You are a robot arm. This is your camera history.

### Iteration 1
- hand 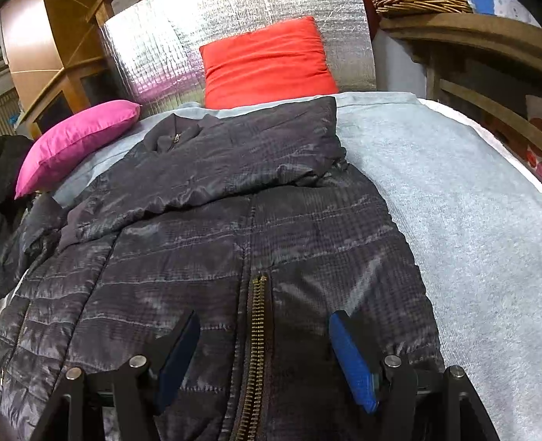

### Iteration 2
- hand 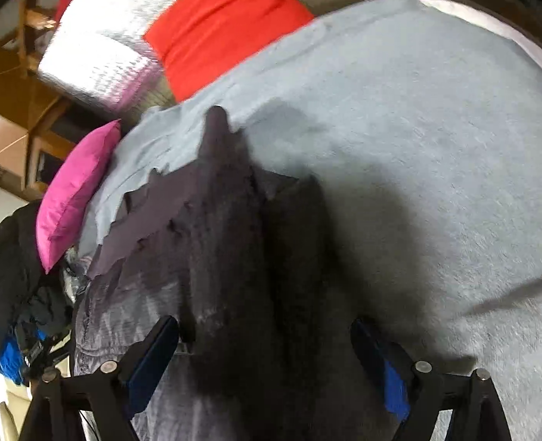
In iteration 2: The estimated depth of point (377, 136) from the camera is 6 in.
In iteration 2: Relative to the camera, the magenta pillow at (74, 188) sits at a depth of 17 in.
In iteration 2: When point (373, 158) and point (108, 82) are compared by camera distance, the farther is point (108, 82).
